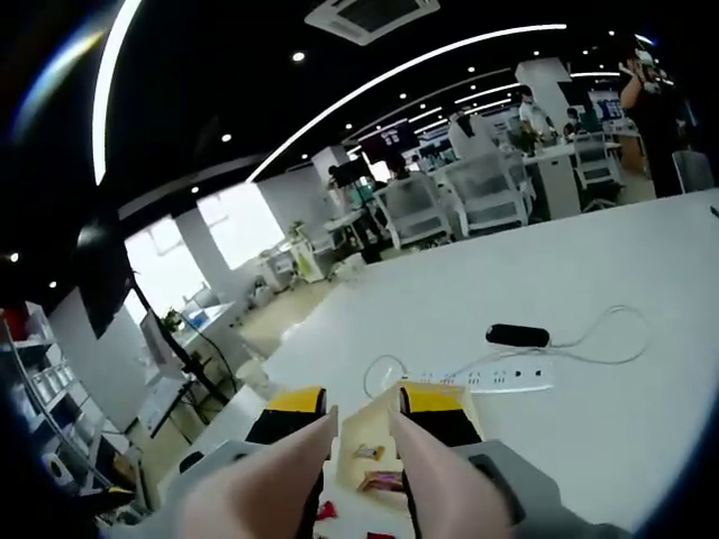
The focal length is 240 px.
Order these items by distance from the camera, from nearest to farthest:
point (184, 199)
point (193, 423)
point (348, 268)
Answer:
point (348, 268) → point (193, 423) → point (184, 199)

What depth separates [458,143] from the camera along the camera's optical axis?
65.79 inches

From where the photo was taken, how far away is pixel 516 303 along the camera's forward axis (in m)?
0.41

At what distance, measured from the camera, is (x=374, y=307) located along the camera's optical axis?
2.253 ft

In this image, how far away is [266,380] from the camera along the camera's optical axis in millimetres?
525

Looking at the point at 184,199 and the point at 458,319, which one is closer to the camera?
the point at 458,319

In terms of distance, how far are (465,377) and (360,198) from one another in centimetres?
370.9

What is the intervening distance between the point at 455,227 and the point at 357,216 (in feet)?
6.97

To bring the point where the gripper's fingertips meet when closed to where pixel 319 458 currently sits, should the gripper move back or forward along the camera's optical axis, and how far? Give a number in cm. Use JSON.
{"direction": "back", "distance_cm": 6.1}

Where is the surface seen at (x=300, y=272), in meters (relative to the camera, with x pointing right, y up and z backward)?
(-1.099, 0.106, -4.072)

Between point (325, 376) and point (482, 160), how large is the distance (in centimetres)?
147.6

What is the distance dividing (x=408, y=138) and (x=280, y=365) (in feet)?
8.07

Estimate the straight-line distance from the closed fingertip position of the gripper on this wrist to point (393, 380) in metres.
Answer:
0.30

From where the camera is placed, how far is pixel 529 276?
1.467ft

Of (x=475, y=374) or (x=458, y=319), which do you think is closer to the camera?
(x=475, y=374)

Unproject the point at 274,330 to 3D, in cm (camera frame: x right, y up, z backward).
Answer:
(-117.7, -69.7, -295.9)

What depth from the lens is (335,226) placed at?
11.865 ft

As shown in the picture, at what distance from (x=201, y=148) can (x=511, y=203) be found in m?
3.96

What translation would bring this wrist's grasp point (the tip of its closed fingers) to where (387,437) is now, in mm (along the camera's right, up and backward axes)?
(23, -176, -162)

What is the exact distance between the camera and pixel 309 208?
5789 mm

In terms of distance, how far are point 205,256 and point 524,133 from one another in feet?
18.17

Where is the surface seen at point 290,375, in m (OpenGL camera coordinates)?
(-0.188, -0.251, -0.558)

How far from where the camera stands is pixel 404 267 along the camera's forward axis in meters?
0.84

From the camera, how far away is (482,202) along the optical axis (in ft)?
4.69

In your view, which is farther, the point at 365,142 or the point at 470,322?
the point at 365,142

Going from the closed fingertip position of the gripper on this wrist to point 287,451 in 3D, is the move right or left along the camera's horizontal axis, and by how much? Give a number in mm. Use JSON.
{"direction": "left", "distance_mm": 33}

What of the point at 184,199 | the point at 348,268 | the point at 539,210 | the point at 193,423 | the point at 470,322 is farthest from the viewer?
the point at 184,199
